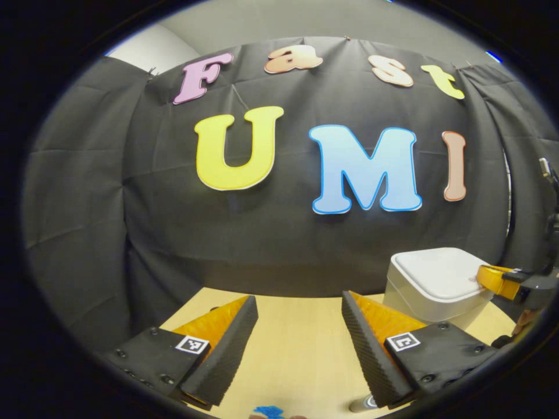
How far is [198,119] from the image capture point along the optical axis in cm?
63.4

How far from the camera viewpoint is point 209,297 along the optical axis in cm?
65.1

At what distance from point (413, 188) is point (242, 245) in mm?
608

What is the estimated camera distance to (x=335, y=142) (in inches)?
21.14

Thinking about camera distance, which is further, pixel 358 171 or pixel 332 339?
pixel 358 171

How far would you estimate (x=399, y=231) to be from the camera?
18.69 inches

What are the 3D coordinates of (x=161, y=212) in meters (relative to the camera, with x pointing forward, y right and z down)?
(0.687, -0.508, 0.008)

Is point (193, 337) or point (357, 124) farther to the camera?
point (357, 124)

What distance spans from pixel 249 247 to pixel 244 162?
0.333m

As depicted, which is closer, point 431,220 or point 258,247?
point 431,220

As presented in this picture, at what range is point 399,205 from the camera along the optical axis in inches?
18.84

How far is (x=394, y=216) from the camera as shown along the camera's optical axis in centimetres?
48.3

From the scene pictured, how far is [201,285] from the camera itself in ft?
2.331

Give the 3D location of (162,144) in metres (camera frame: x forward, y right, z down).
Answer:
(0.669, -0.533, -0.332)

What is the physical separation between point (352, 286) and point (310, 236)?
0.251m

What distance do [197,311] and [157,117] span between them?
994 millimetres

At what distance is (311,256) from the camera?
60.4 centimetres

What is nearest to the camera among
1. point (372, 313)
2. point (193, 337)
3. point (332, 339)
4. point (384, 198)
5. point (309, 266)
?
point (193, 337)

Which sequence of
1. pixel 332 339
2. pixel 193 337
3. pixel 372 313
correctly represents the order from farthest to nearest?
pixel 332 339, pixel 372 313, pixel 193 337

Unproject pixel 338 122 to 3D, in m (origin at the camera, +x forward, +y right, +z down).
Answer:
(0.538, 0.189, -0.333)

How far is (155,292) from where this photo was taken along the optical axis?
28.70 inches

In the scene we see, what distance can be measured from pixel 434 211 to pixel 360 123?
1.341 ft

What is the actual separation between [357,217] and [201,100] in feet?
2.707
